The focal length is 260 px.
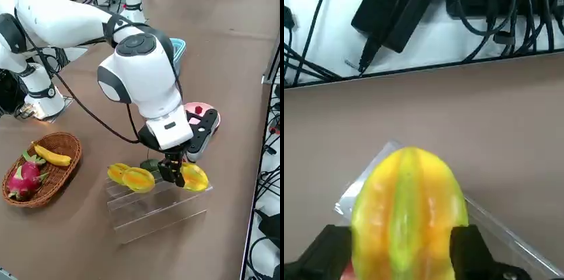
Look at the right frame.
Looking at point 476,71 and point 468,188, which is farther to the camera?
point 476,71

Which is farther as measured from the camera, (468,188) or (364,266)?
(468,188)

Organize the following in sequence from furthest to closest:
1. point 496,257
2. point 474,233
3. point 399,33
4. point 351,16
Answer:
1. point 351,16
2. point 399,33
3. point 496,257
4. point 474,233

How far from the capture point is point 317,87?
387 millimetres

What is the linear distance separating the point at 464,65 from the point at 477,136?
0.346 ft

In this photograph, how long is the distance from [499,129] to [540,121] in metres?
0.058

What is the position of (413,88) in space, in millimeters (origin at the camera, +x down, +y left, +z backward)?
(-74, 15, -380)

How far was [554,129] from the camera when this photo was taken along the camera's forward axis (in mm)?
361

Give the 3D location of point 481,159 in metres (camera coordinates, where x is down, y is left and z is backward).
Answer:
(0.026, -0.079, -0.359)

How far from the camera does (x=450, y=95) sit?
0.376 meters

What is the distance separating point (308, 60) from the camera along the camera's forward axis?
1.302 feet

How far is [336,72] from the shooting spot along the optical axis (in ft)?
1.288

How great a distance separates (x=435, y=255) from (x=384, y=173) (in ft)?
0.185

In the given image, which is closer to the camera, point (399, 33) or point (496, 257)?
point (496, 257)

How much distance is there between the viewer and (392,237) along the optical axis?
5.46 inches

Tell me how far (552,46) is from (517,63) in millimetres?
56

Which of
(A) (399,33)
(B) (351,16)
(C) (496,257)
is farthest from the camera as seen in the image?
(B) (351,16)

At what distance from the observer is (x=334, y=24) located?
1.323 ft

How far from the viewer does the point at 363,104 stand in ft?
1.244

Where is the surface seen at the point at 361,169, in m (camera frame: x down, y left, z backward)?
(0.041, 0.087, -0.363)

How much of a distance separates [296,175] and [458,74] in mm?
272

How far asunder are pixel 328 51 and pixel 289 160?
0.172 meters

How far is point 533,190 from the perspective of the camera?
1.143ft
